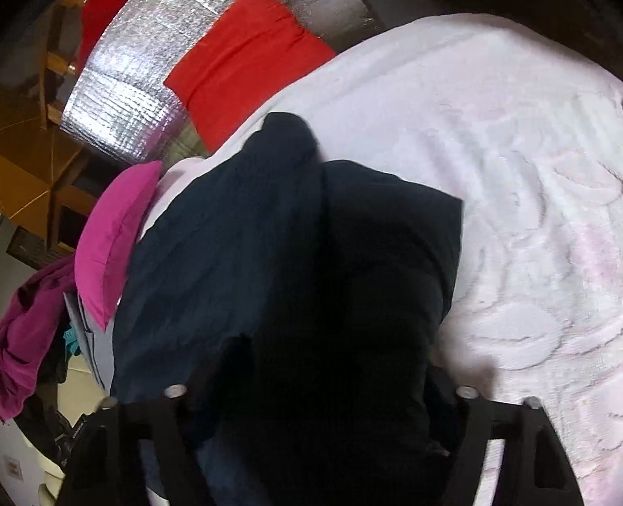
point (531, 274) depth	0.090 m
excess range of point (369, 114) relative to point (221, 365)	0.128 m
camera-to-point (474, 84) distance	0.148 m
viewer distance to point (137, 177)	0.412 m
